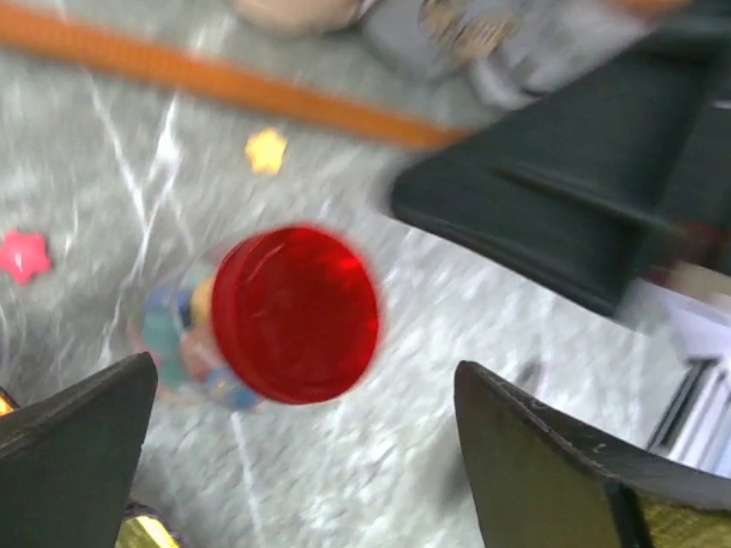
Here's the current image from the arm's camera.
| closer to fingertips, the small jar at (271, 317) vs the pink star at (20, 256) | the small jar |
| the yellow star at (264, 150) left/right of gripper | left |
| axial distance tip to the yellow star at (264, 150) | 19.4 centimeters |
